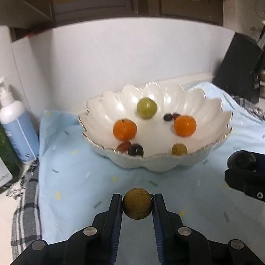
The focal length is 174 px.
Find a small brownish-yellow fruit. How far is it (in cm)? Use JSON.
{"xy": [137, 203], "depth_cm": 11.2}
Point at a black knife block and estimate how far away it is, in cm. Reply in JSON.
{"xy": [240, 73], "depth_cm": 42.7}
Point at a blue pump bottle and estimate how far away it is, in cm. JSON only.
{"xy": [16, 124], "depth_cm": 25.6}
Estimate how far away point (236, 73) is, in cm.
43.9
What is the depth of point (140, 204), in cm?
11.2
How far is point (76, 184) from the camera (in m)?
0.267
